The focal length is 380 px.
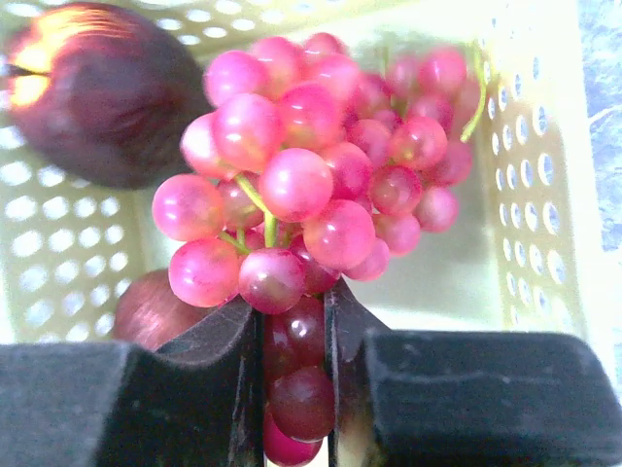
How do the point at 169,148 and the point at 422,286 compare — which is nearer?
the point at 169,148

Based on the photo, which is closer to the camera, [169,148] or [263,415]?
[263,415]

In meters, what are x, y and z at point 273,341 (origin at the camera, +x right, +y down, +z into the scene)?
(-0.013, 0.032, 0.109)

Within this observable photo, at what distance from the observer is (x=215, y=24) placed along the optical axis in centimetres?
17.9

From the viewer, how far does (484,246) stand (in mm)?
183

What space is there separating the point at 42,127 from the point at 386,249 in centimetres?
13.2

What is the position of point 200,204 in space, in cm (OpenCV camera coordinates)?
(-3.4, -0.8, 11.0)

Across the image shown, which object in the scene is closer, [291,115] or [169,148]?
[291,115]

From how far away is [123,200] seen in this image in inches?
8.30

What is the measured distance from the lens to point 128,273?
0.693 feet

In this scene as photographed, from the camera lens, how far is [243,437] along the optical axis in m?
0.084

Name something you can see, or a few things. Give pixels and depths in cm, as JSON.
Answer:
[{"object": "dark round fruit", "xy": [97, 92], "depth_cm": 13.2}]

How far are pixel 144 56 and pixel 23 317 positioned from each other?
0.117 metres

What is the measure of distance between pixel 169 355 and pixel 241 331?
0.019 m

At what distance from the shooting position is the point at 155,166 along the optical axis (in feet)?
0.515

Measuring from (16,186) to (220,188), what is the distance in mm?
103

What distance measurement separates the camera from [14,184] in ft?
0.515

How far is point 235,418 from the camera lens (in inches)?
2.98
